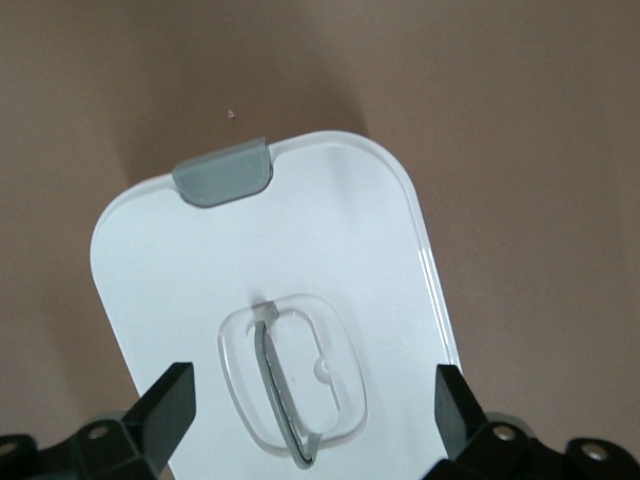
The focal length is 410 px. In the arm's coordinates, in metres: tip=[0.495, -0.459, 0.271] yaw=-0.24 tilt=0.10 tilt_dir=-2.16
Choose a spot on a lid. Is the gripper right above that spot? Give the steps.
Lid: at (296, 289)
Spot straight below the gripper: (331, 289)
Error right in the image ≈ -0.025 m
Error up in the image ≈ 0.000 m
Image right, in the arm's axes = (cos(yaw), sin(yaw)) = (cos(-0.24), sin(-0.24)) = (0.971, -0.238)
Image up, in the arm's axes = (-sin(yaw), cos(yaw)) = (0.238, 0.971)
Move = error right * image right + error up * image up = -0.025 * (0.971, -0.238) + 0.000 * (0.238, 0.971) = (-0.024, 0.006) m
Target = tip + move = (0.495, -0.459) + (-0.024, 0.006) = (0.471, -0.453) m
Length of the move = sqrt((-0.024)^2 + 0.006^2) = 0.025 m
Lined up (within 0.02 m)? 0.025 >= 0.02, so no
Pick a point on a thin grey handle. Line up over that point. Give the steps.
Thin grey handle: at (303, 454)
Spot straight below the gripper: (331, 289)
Error right in the image ≈ -0.021 m
Error up in the image ≈ -0.109 m
Image right, in the arm's axes = (cos(yaw), sin(yaw)) = (cos(-0.24), sin(-0.24)) = (0.971, -0.238)
Image up, in the arm's axes = (-sin(yaw), cos(yaw)) = (0.238, 0.971)
Move = error right * image right + error up * image up = -0.021 * (0.971, -0.238) + (-0.109) * (0.238, 0.971) = (-0.046, -0.101) m
Target = tip + move = (0.495, -0.459) + (-0.046, -0.101) = (0.449, -0.560) m
Length of the move = sqrt((-0.046)^2 + (-0.101)^2) = 0.111 m
Lined up to begin with (within 0.02 m)? 0.111 >= 0.02, so no
